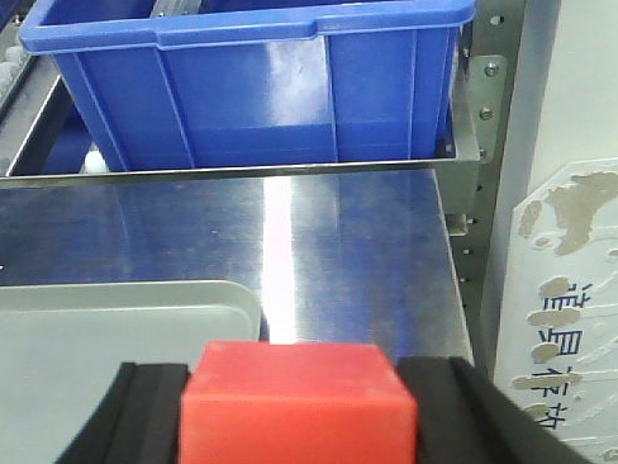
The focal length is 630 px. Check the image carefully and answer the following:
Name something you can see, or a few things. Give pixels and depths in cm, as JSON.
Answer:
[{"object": "red block", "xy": [291, 458], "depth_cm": 8.9}, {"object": "white panel", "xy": [608, 304], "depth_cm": 94.5}]

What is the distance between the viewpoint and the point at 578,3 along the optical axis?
0.684 m

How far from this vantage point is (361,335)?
1.314ft

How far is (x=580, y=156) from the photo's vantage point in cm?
79.5

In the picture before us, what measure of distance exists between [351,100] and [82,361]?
0.286 meters

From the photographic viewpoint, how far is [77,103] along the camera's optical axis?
0.533 metres

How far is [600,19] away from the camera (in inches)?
27.33

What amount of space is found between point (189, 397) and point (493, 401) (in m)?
0.046

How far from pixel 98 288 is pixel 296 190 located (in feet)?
0.609

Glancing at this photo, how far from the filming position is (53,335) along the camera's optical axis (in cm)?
43.2

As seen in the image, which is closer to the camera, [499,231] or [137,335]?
[137,335]

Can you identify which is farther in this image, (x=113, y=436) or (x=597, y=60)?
(x=597, y=60)

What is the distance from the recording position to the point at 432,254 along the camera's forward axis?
44.8 cm

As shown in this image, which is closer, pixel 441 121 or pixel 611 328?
pixel 441 121

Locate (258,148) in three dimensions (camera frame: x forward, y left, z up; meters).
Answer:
(0.555, 0.044, 0.074)

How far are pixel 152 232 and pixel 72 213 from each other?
79 millimetres

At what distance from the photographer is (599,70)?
73.0 centimetres

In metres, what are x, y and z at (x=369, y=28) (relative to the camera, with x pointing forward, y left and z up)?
(0.467, -0.044, 0.151)
